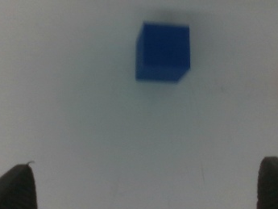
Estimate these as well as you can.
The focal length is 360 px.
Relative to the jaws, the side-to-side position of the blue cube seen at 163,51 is 2.8 centimeters to the right.
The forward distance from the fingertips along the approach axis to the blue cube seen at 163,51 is 27.4 centimeters.
